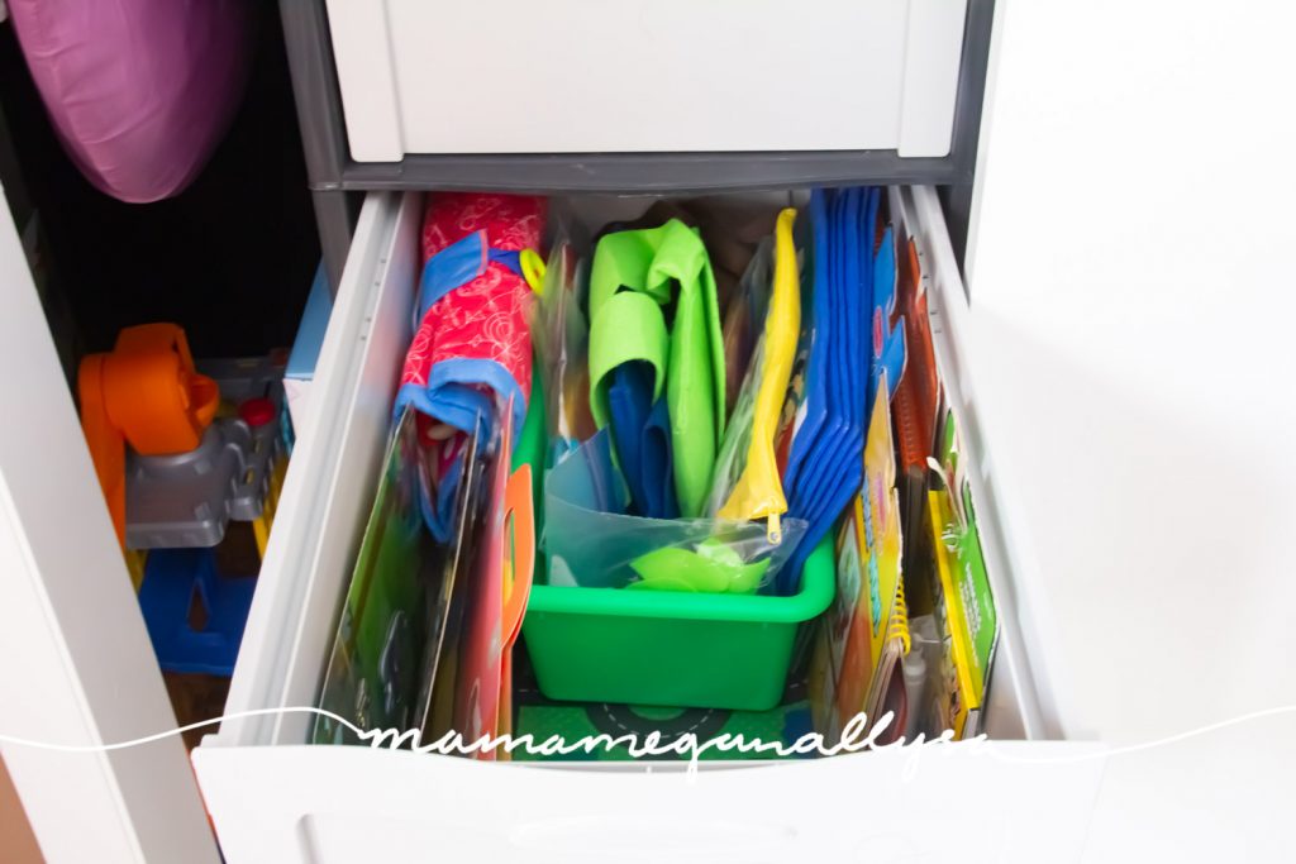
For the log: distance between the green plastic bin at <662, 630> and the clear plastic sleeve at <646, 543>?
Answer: 0.05 meters
